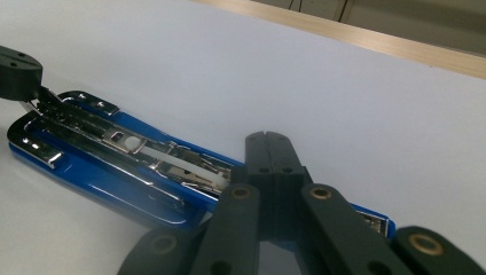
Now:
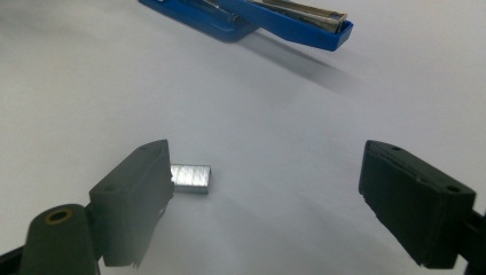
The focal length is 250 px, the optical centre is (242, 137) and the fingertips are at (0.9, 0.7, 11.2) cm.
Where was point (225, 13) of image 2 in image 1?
[165, 194]
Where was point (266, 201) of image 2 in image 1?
out of view
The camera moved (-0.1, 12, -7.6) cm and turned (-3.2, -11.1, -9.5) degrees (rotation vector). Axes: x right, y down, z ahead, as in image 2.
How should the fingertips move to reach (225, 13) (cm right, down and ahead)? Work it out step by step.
Same point in image 1: (165, 194)
Lens distortion: small
Corrected for the turn = (165, 194) rotated by (3.2, 11.1, 9.5) degrees = (209, 169)
Disparity in y = 169 - 13 = 156 px
Pixels from centre = 169 - 137 = 32 px
Depth = (focal length × move down - pixels from centre × move ahead) / disparity = (250 × 12 - 32 × (-7.6)) / 156 = (3000 - (-243.2)) / 156 = 3243.2 / 156 = 20.8 cm
Right of the camera = (x - centre x) × depth / focal length = (225 - 242) × 20.8 / 250 = -1.4 cm
Down from the camera = (y - centre y) × depth / focal length = (13 - 137) × 20.8 / 250 = -10.3 cm
From the fingertips = (right, down, depth) - fingertips = (-1.4, -10.3, 20.8) - (0.9, 0.7, 11.2) = (-2.3, -11.0, 9.6) cm
Between the fingers? no
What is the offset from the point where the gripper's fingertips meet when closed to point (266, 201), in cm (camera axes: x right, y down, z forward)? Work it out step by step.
Same point in image 1: out of view, so can't triangulate
Depth ≈ 12.7 cm
Right of the camera = (x - centre x) × depth / focal length = (266 - 242) × 12.7 / 250 = 1.2 cm
Down from the camera = (y - centre y) × depth / focal length = (201 - 137) × 12.7 / 250 = 3.3 cm
From the fingertips = (right, down, depth) - fingertips = (1.2, 3.3, 12.7) - (0.9, 0.7, 11.2) = (0.3, 2.6, 1.5) cm
Between the fingers? no
